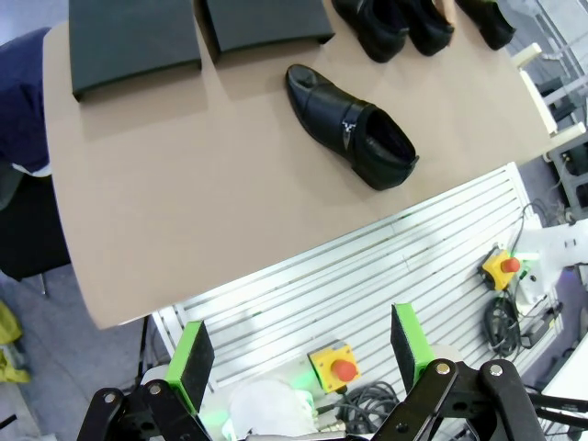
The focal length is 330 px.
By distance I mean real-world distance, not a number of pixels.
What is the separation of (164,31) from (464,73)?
0.684 meters

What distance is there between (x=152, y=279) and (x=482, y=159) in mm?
701

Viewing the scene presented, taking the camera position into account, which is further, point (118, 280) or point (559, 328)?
point (559, 328)

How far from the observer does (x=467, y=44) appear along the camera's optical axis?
731 mm

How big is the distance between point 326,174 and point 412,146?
0.149 meters

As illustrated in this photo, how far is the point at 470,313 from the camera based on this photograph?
29.41 inches

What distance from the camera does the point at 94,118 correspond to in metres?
0.466

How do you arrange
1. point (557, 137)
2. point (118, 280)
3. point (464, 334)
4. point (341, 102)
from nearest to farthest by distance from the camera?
point (118, 280) < point (341, 102) < point (464, 334) < point (557, 137)

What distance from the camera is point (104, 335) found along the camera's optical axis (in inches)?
46.72

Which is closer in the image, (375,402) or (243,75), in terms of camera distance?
(243,75)

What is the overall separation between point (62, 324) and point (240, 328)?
1073 mm

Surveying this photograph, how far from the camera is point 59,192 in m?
0.434

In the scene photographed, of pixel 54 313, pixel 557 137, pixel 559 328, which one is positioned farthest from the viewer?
pixel 54 313

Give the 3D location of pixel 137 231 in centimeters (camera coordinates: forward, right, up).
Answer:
(46.0, -23.8, -0.8)

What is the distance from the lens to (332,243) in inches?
26.92

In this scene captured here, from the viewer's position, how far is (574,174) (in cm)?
190.4

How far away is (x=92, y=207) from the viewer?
1.465 ft

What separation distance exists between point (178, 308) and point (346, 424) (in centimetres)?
41.0

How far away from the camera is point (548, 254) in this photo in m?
0.692

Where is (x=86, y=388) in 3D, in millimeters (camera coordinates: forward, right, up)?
(1119, -907, -699)

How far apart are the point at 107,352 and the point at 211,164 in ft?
3.715

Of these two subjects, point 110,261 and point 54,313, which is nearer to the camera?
point 110,261

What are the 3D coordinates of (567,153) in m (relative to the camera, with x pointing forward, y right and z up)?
(1.925, 2.095, 0.562)
